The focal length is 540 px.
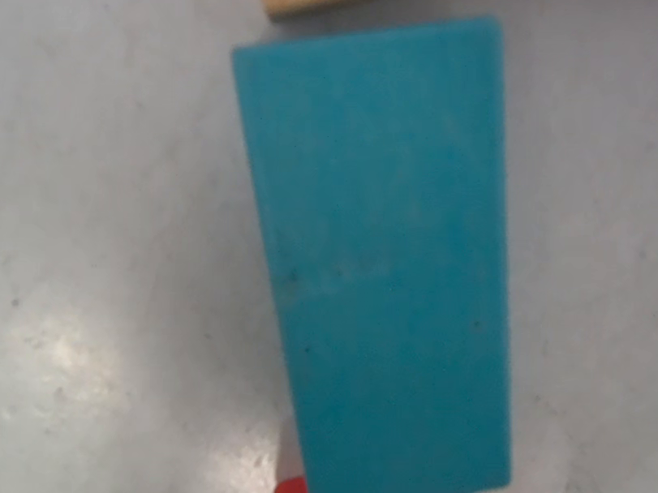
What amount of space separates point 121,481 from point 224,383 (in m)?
0.023

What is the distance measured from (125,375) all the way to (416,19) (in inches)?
2.34

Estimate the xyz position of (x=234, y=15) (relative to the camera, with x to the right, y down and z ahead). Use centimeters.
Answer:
(-1.1, -2.5, 6.6)

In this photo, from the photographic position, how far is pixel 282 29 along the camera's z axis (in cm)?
6.7

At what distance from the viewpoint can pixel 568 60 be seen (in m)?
0.068

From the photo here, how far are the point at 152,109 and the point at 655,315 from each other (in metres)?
0.077

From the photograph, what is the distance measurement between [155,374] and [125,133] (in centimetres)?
3.2

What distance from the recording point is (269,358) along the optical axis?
79 mm

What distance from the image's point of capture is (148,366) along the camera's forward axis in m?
0.079

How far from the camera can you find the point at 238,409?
0.267 ft

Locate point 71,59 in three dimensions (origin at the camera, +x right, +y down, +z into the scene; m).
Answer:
(-0.030, -0.020, 0.067)

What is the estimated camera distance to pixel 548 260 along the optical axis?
76 mm

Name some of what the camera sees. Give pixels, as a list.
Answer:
- teal block (383, 269)

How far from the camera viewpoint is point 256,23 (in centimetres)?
6.7

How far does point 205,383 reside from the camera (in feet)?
0.262
